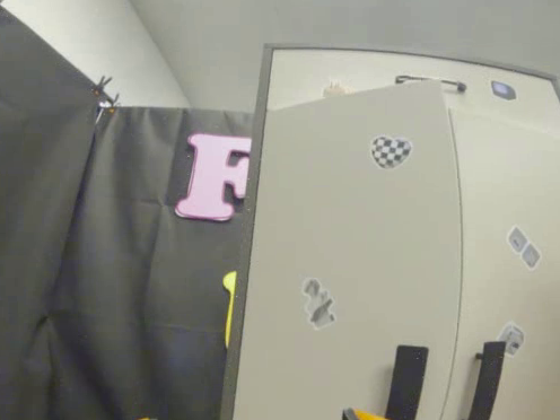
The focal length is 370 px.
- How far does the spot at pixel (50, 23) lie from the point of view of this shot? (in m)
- 1.146 m
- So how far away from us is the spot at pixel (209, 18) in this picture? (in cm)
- 198.3 cm
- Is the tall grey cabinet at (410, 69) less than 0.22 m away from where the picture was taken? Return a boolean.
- false
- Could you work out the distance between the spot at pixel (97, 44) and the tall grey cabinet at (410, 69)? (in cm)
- 168.3 cm
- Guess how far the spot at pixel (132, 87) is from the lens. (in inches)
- 75.6 in
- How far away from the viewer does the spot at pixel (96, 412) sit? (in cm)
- 76.2 cm
